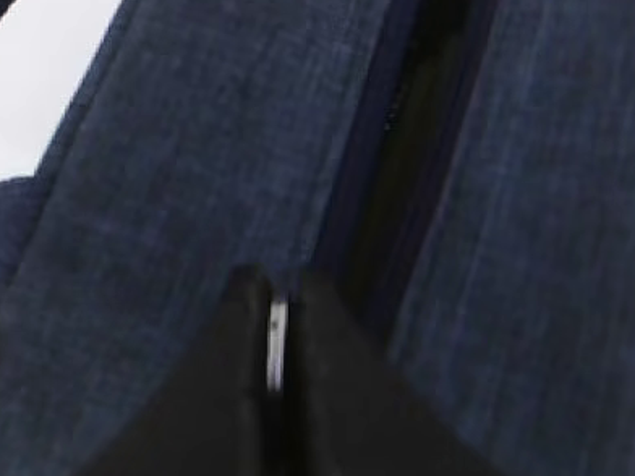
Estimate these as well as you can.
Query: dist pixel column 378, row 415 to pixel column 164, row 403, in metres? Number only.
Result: 0.022
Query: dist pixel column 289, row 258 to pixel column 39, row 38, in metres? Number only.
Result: 0.327
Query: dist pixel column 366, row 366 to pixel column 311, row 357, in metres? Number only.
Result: 0.006
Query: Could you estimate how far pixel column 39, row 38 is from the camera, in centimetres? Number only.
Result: 40.0
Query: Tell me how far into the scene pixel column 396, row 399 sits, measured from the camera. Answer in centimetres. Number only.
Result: 8.5
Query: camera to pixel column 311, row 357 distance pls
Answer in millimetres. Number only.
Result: 92
